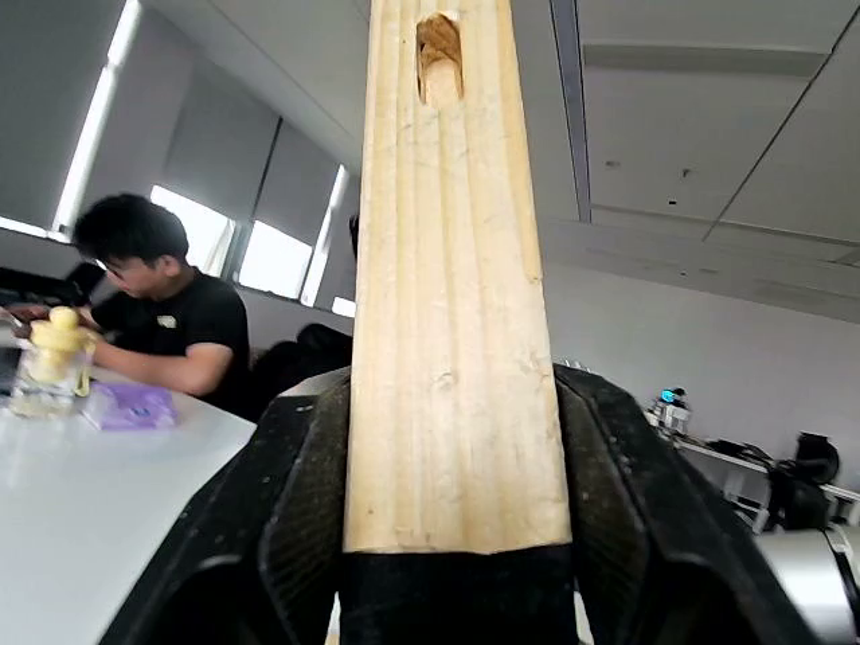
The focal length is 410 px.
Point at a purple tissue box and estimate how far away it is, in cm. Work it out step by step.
Pixel: (117, 406)
Endpoints: (130, 383), (130, 429)
Size in the image = 429 - 383 = 46 px
Actual size: about 8.4 cm
Distance from the camera = focal length * actual size / size in the image = 410 * 8.4 / 46 = 74.9 cm
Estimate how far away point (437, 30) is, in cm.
10.3
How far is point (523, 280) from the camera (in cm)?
8.0
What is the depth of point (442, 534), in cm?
6.5
